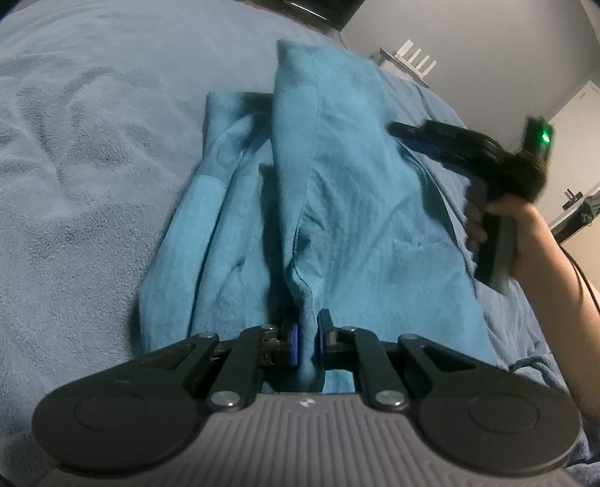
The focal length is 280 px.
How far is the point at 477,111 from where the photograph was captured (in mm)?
1920

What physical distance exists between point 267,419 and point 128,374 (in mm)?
43

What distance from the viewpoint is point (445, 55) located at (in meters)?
1.54

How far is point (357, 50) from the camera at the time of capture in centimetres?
154.8

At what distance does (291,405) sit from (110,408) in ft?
0.15

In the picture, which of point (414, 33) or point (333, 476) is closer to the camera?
point (333, 476)

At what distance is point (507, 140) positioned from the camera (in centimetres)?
214.6

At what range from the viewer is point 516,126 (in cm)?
199.9

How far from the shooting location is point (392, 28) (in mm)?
1408

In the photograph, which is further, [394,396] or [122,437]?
[394,396]

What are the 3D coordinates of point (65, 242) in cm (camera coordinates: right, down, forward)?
(-14.1, -0.4, 11.9)

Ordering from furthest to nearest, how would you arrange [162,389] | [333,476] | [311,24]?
[311,24] → [162,389] → [333,476]

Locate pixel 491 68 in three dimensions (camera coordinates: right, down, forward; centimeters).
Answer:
(157.7, -153.6, 157.0)

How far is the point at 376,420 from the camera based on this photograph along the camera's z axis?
5.4 centimetres

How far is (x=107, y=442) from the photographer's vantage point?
1.42 inches

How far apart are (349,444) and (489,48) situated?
2.64 meters

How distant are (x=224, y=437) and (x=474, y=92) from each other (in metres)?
2.66
